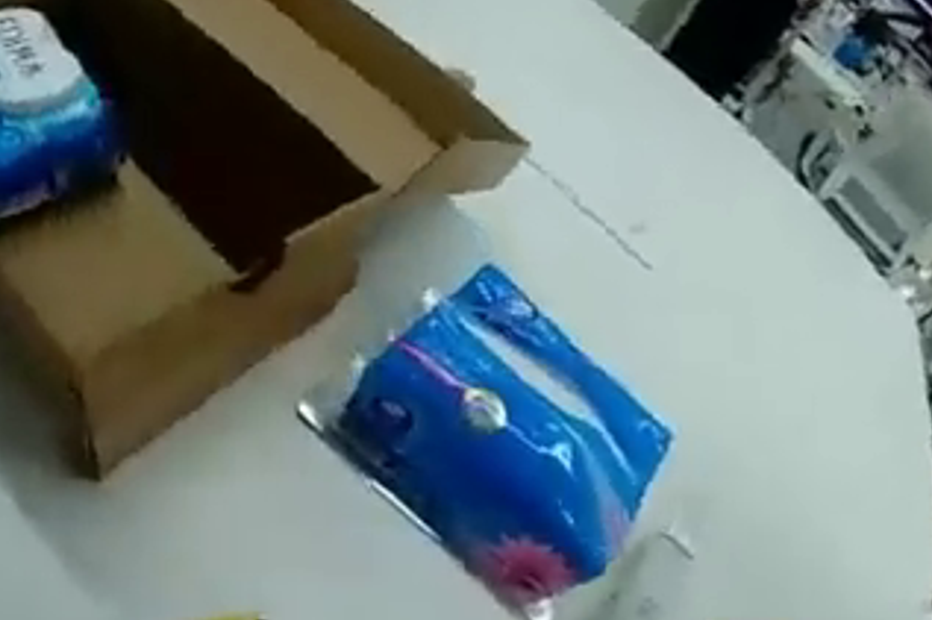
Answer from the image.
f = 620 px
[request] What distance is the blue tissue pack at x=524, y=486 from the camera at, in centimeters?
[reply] about 24.6 cm
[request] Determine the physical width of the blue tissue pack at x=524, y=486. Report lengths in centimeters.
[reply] about 12.9 cm
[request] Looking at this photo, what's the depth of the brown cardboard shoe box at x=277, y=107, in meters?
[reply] about 0.261 m
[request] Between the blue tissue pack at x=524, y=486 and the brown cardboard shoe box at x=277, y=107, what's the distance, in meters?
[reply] about 0.201 m
